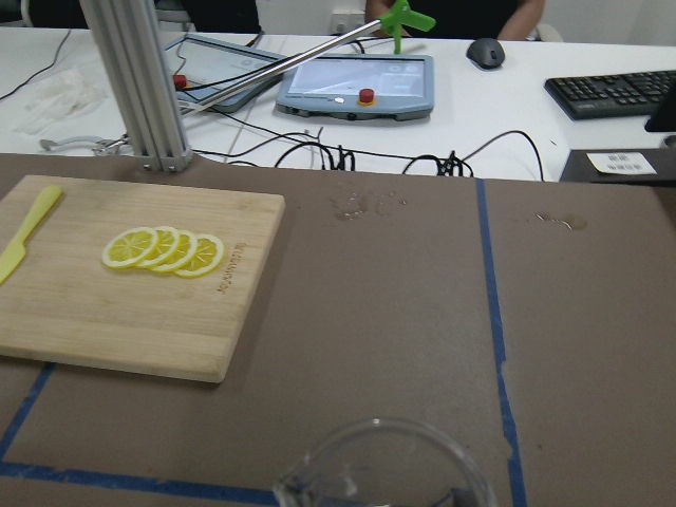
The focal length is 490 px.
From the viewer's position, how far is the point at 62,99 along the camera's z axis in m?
0.948

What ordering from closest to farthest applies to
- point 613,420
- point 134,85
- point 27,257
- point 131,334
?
point 613,420
point 131,334
point 27,257
point 134,85

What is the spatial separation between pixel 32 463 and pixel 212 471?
0.140 meters

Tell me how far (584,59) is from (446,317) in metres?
0.892

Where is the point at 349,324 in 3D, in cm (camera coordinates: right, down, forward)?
(0.9, 6.8, 45.7)

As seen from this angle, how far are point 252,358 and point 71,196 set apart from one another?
317 mm

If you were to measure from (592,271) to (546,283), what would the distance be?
0.174ft

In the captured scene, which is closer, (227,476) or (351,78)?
(227,476)

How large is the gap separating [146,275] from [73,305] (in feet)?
0.228

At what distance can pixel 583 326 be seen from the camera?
452 millimetres

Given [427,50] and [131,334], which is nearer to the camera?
[131,334]

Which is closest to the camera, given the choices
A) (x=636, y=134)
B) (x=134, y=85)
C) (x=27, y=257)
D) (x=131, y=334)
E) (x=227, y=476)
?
(x=227, y=476)

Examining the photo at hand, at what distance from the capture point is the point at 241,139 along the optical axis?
2.870 ft

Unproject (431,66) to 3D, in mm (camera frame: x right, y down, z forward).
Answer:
(188, -378, 993)

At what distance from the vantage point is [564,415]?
15.40 inches

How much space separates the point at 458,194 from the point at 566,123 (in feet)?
1.432

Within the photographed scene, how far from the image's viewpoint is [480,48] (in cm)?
106.6

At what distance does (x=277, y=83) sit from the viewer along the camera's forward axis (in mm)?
1011

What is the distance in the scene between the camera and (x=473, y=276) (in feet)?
1.632

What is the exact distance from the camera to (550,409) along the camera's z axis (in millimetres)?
396

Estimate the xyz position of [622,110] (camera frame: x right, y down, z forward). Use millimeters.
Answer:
(519, -259, 892)

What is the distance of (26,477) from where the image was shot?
36.3cm

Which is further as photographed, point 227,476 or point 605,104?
point 605,104
